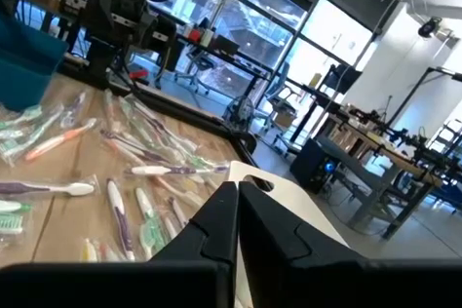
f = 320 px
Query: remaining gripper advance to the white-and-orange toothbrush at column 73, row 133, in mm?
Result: 335
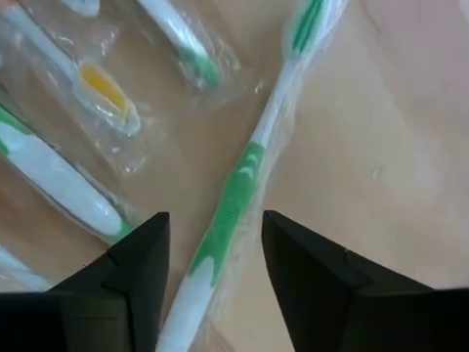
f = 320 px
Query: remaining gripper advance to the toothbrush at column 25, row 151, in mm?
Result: 22
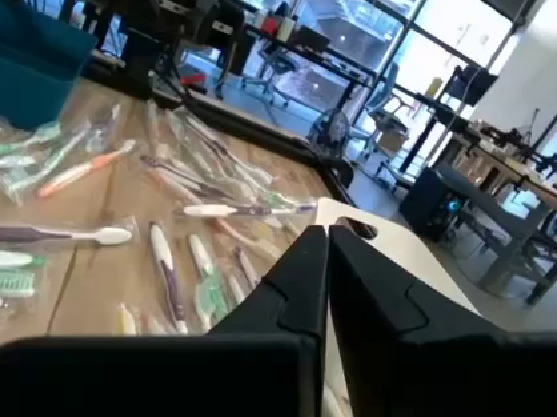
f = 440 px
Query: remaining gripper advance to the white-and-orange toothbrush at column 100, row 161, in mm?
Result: 328
